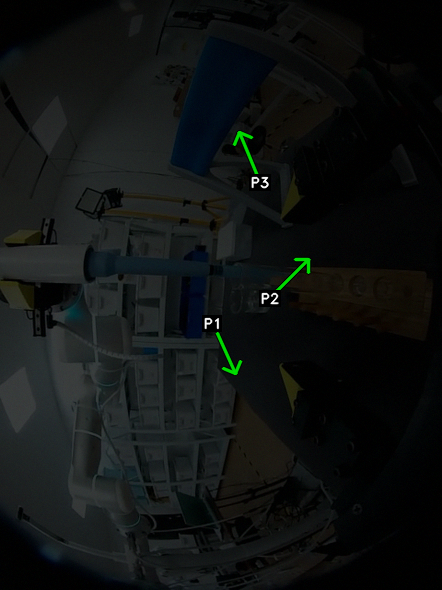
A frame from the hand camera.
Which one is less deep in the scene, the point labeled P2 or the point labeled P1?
the point labeled P2
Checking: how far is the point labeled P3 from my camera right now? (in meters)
1.96 m
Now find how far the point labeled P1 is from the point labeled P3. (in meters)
2.79 m
